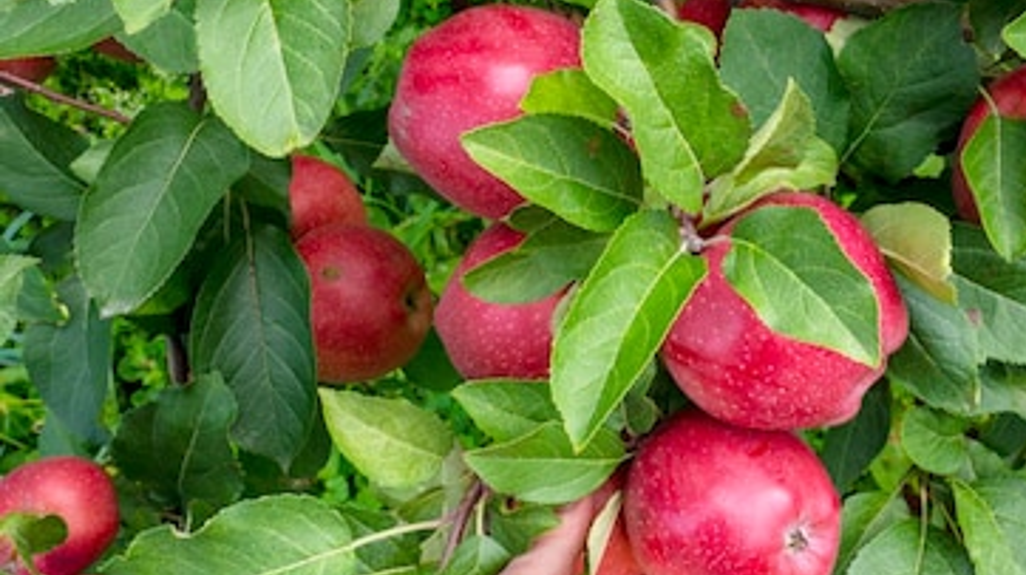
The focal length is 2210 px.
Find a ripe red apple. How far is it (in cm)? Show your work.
Position in the image: (766, 355)
Endpoints: (687, 395), (888, 270)
Apparent size = sqrt((888 - 687)^2 + (395 - 270)^2) = 237 px
Actual size: about 7.0 cm
Distance from the camera = focal length * actual size / apparent size = 2210 * 7.0 / 237 = 65.3 cm
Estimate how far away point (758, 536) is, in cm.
68.8
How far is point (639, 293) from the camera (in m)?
0.594
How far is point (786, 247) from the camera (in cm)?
61.3
